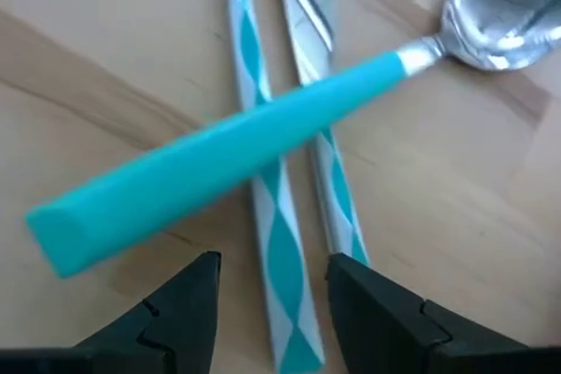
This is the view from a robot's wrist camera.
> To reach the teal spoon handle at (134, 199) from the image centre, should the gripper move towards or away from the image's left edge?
towards
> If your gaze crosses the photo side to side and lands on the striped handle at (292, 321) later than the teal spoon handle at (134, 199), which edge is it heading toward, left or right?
right
